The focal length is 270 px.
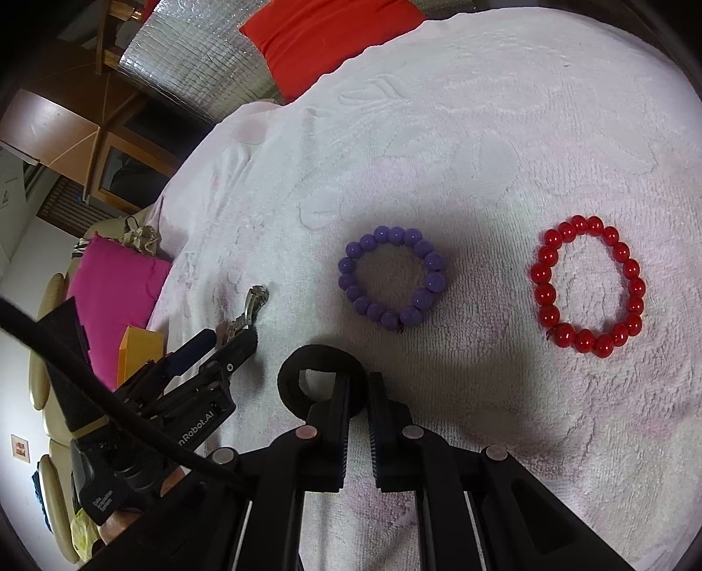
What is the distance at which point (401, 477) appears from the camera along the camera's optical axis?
6.5 centimetres

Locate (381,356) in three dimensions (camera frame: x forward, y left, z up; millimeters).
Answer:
(126, -12, -22)

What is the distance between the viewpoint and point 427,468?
0.06 m

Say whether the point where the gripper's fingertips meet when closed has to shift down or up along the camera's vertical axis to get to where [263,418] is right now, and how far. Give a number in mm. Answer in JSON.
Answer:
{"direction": "down", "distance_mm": 36}

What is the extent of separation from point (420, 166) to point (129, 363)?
16.08 inches

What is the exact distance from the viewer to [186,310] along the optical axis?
314 mm

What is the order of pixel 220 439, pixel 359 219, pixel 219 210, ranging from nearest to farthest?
pixel 359 219 < pixel 220 439 < pixel 219 210

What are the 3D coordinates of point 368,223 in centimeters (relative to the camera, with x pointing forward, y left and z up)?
(15.4, -0.8, 5.1)

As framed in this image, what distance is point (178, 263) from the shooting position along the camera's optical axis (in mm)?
429

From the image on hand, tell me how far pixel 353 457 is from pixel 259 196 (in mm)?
273

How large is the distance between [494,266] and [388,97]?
0.673ft

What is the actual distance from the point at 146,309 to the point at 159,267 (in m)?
0.10

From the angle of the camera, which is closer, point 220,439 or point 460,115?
point 460,115

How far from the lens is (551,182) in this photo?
9.8cm

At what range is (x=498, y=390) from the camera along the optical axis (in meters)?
0.09

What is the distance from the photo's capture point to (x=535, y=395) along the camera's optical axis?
0.08 metres

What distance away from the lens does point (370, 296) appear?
0.448ft

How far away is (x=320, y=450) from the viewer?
0.07 m

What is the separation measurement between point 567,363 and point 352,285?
0.11 meters

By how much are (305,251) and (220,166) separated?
396 millimetres

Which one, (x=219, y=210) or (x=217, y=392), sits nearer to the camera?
(x=217, y=392)

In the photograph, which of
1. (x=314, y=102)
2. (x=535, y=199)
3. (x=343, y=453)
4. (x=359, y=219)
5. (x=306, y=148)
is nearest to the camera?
(x=343, y=453)

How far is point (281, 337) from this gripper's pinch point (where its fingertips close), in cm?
6.8

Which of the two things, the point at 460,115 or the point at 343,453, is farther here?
the point at 460,115

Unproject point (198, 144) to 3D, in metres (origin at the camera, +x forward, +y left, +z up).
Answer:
(0.742, 0.589, 0.618)

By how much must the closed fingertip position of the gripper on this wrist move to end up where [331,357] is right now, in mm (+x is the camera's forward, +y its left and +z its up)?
(1, 13, 13)

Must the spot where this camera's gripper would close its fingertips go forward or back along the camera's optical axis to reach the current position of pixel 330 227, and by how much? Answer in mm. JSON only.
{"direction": "forward", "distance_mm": 43}
